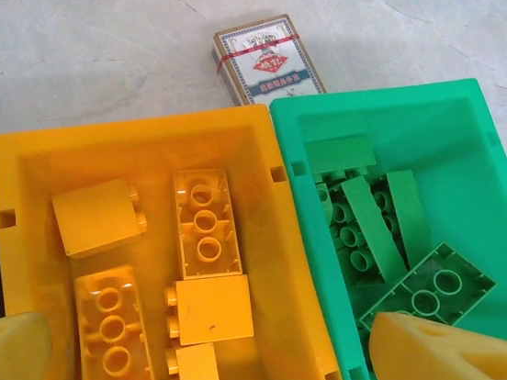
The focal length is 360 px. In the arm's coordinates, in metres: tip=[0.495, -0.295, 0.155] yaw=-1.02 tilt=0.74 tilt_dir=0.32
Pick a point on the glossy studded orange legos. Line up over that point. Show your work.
Glossy studded orange legos: pixel (206, 223)
Where the gripper would land: (169, 313)
Offset right in the picture ≈ 0.019 m
Offset up in the picture ≈ 0.047 m
Picture right, in the arm's axes = (cos(yaw), sin(yaw)) = (cos(-1.02), sin(-1.02)) = (0.523, -0.852)
Picture up, in the arm's axes = (-sin(yaw), cos(yaw)) = (0.852, 0.523)
Move = offset right × picture right + offset up × picture up = 0.019 × (0.523, -0.852) + 0.047 × (0.852, 0.523) = (0.050, 0.008) m
Goal = tip + move = (0.495, -0.295) + (0.050, 0.008) = (0.545, -0.287) m
Distance to move = √(0.050² + 0.008²) = 0.051 m
Lined up before moving (within 0.02 m)? 0.051 ≥ 0.02, so no
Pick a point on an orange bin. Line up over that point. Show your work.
Orange bin: pixel (29, 149)
Where the gripper would land: (169, 313)
Offset right in the picture ≈ -0.062 m
Offset up in the picture ≈ 0.067 m
Picture right, in the arm's axes = (cos(yaw), sin(yaw)) = (cos(-1.02), sin(-1.02)) = (0.523, -0.852)
Picture up, in the arm's axes = (-sin(yaw), cos(yaw)) = (0.852, 0.523)
Move = offset right × picture right + offset up × picture up = -0.062 × (0.523, -0.852) + 0.067 × (0.852, 0.523) = (0.025, 0.088) m
Goal = tip + move = (0.495, -0.295) + (0.025, 0.088) = (0.520, -0.207) m
Distance to move = √(0.025² + 0.088²) = 0.091 m
Lined up before moving (within 0.02 m)? 0.091 ≥ 0.02, so no
